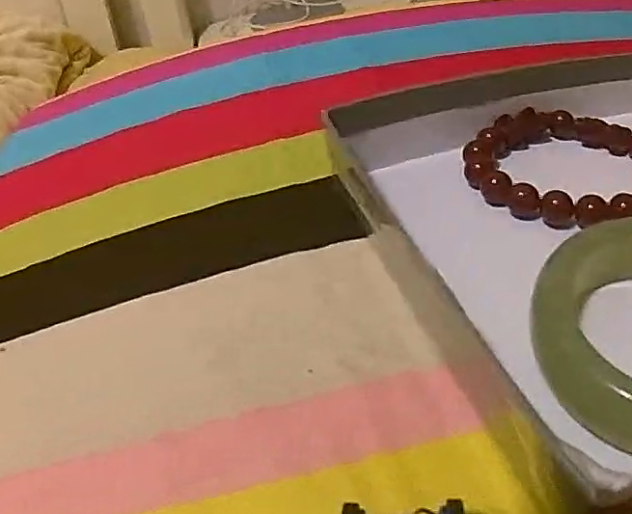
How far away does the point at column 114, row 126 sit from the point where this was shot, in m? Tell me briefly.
Looks like 0.336 meters.

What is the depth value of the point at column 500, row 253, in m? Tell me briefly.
Somewhere near 0.184 meters.

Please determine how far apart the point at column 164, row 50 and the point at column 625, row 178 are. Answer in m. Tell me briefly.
Around 0.900 meters.

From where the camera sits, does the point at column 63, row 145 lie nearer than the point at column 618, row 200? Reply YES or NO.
NO

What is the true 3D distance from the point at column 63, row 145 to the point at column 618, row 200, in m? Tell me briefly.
About 0.300 meters.

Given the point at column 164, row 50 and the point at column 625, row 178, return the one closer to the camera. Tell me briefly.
The point at column 625, row 178 is closest.

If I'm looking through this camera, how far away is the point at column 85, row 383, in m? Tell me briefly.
0.180 meters, roughly.

